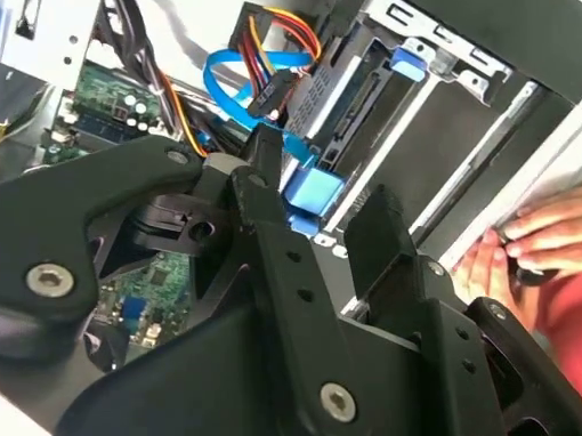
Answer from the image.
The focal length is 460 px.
If you stretched a string from the spot at <334, 22> straight to the spot at <566, 55>, how long would it be?
(A) 7 centimeters (B) 11 centimeters (C) 18 centimeters
(B)
the depth at the spot at <419, 23>?
(A) 89 centimeters (B) 42 centimeters (C) 20 centimeters
(C)
the spot at <334, 22> further from lens than the spot at <371, 50>
(A) No (B) Yes
(A)
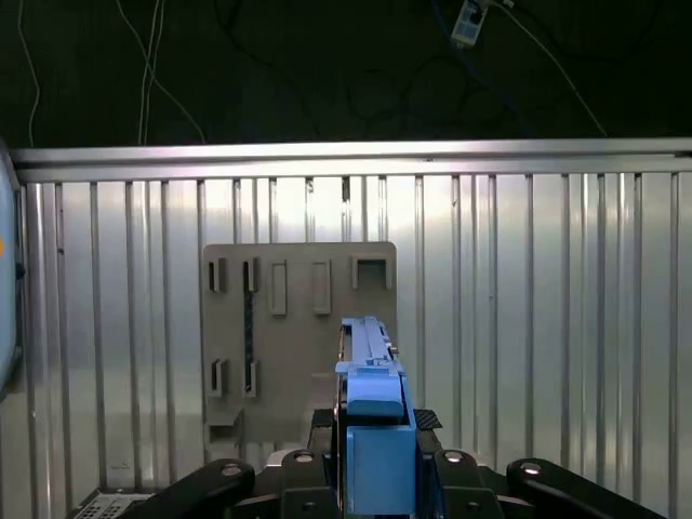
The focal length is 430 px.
If you stretched a string from the spot at <470, 44> straight to the spot at <67, 23>, how long would it be?
(A) 121 centimeters (B) 289 centimeters (C) 187 centimeters
(A)
the depth at the spot at <474, 149>?
(A) 97 centimeters (B) 47 centimeters (C) 402 centimeters (D) 197 centimeters
(B)
the spot at <442, 482> further from lens than the spot at <667, 164>
(A) Yes (B) No
(B)
